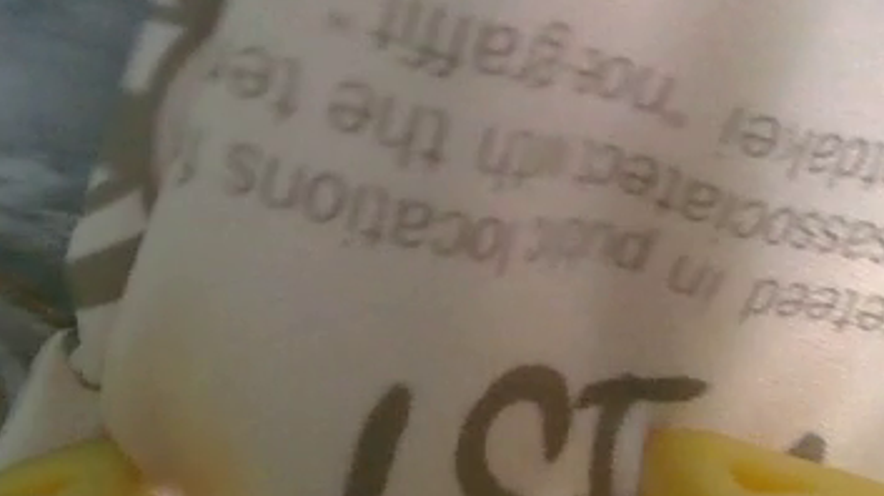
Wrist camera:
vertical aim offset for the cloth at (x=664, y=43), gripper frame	1.7 in up
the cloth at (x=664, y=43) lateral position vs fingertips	0.8 in right
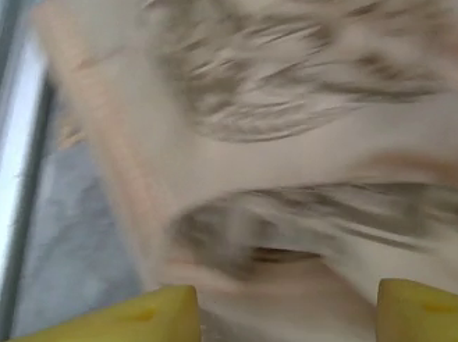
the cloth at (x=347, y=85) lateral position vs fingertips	0.8 in right
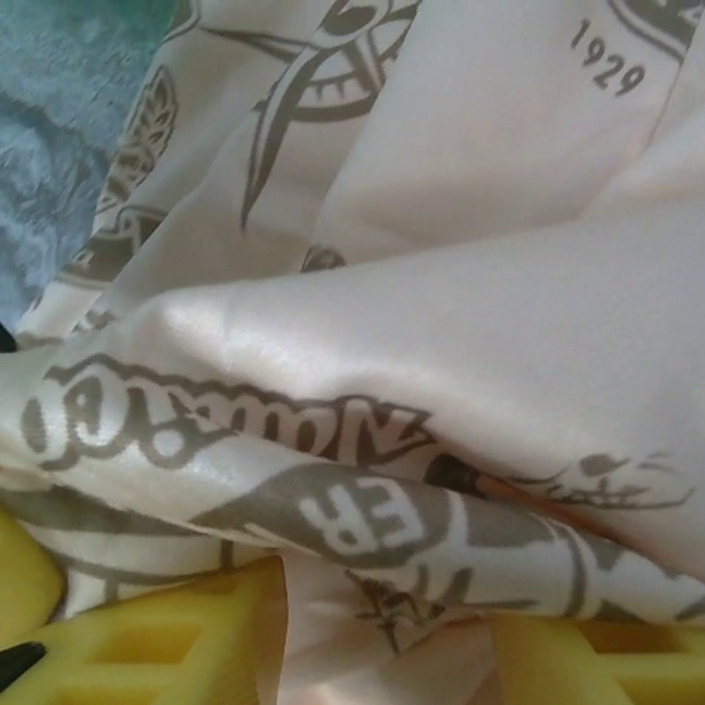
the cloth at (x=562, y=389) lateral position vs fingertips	0.8 in right
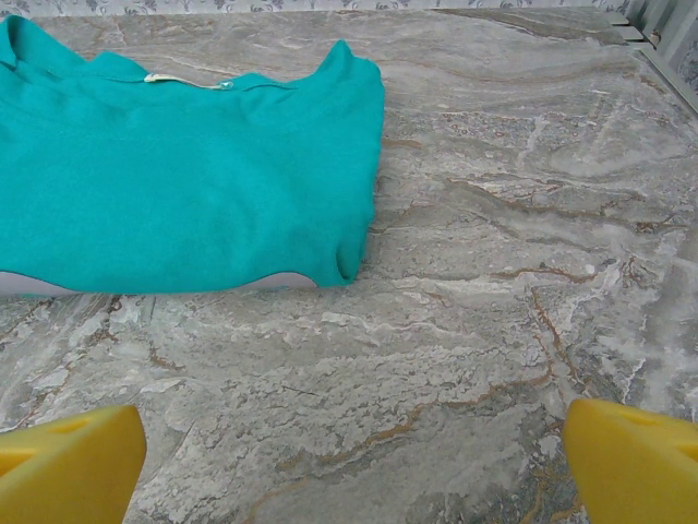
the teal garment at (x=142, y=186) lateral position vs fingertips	3.5 in left
